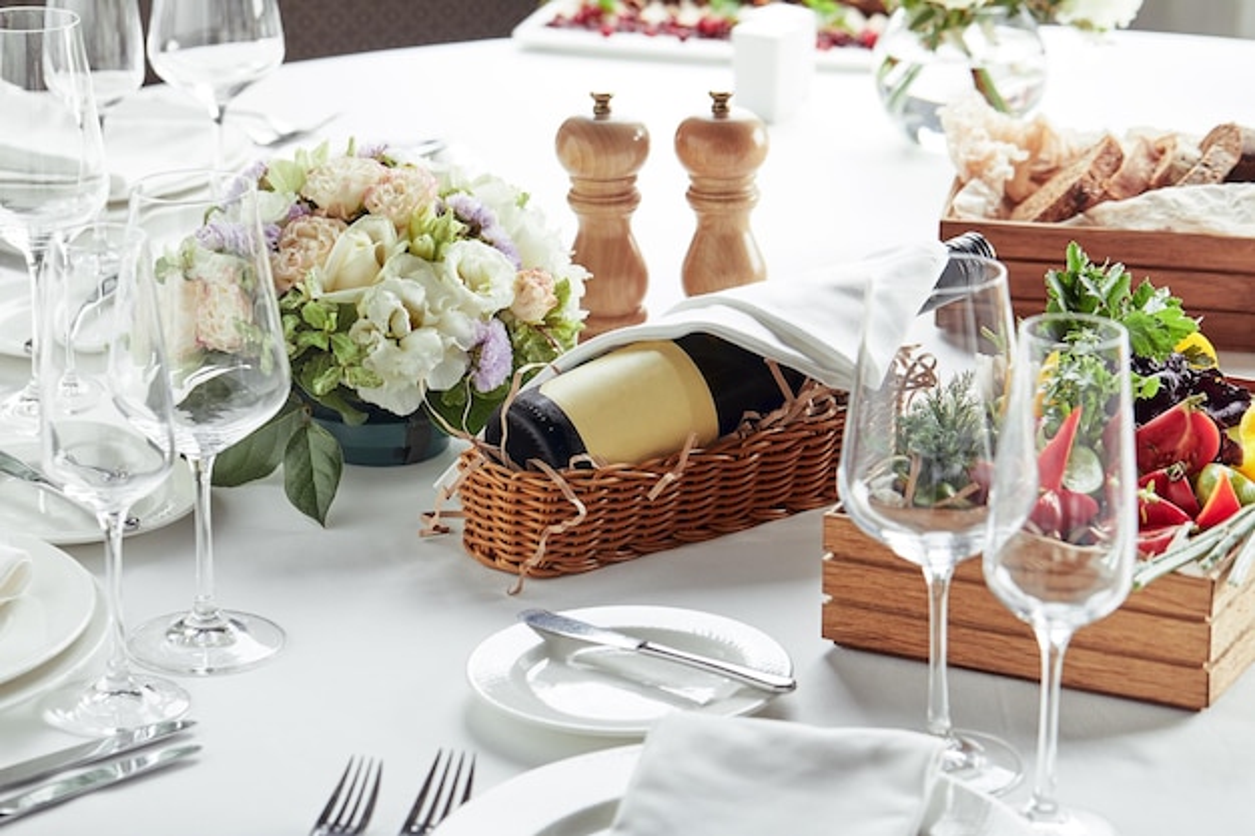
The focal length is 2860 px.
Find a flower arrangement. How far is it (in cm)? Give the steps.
Pixel: (399, 303)
Opposite edges: (215, 480), (520, 191)
Size in pixels = √((520 - 215)² + (480 - 191)²) = 420 px
Actual size ≈ 22.4 cm
Depth = focal length · actual size / size in pixels = 2860 · 22.4 / 420 = 152.5 cm
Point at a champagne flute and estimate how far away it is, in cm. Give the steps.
Pixel: (931, 456)
Opposite edges: (931, 279), (955, 776)
Size in pixels = √((955 - 931)² + (776 - 279)²) = 498 px
Actual size ≈ 20.9 cm
Depth = focal length · actual size / size in pixels = 2860 · 20.9 / 498 = 120.0 cm
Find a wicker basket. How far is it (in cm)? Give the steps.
Pixel: (652, 494)
Opposite edges: (464, 538), (837, 454)
Size in pixels = √((837 - 464)² + (538 - 454)²) = 382 px
Actual size ≈ 19.6 cm
Depth = focal length · actual size / size in pixels = 2860 · 19.6 / 382 = 146.7 cm
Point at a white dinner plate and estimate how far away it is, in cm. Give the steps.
Pixel: (620, 674)
Opposite edges: (472, 682), (788, 658)
Size in pixels = √((788 - 472)² + (682 - 658)²) = 317 px
Actual size ≈ 14.7 cm
Depth = focal length · actual size / size in pixels = 2860 · 14.7 / 317 = 132.6 cm
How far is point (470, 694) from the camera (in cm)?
133.2
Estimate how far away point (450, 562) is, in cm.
146.7
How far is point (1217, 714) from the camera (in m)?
1.304
